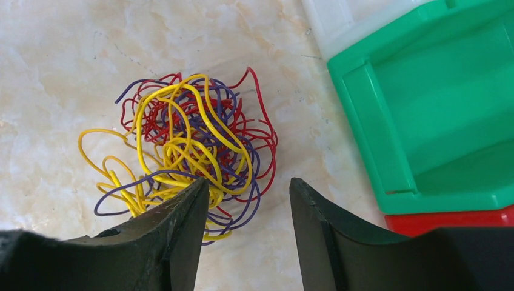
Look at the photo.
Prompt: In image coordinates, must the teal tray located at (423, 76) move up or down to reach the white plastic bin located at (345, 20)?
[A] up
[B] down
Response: A

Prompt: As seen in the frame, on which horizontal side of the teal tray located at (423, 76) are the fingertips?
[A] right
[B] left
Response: B

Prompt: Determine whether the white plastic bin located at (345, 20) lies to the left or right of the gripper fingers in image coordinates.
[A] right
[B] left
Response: A

